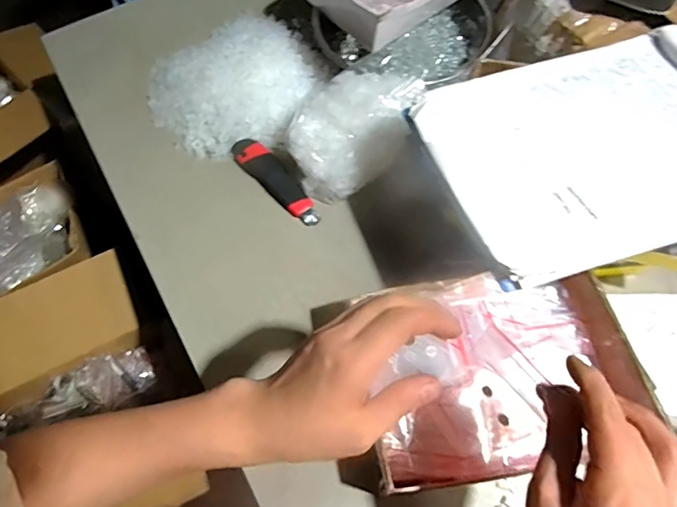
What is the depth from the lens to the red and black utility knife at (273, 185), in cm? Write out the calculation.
Edges: (237, 141), (320, 219)
True size across the view ≈ 14.9 cm
Size in the image = √((320 − 237)² + (219 − 141)²) = 114 px
Focal length ≈ 500 px
Depth = focal length × true size ÷ size in the image = 500 × 14.9 ÷ 114 = 65.4 cm
